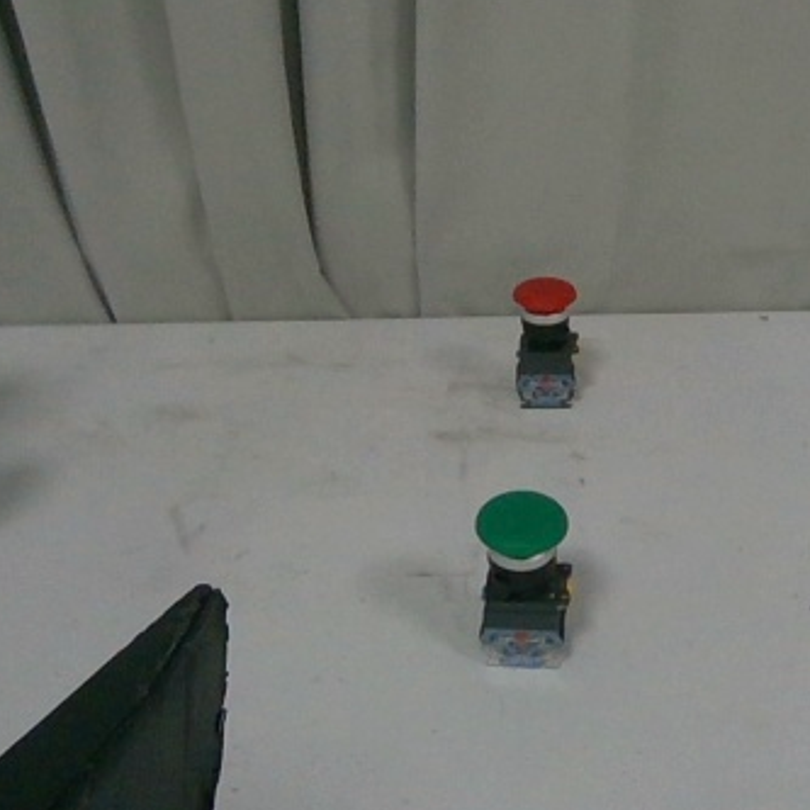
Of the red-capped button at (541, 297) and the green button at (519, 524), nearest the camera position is the green button.
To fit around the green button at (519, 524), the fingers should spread 3.9 cm.
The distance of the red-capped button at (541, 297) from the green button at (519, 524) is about 19.9 cm.
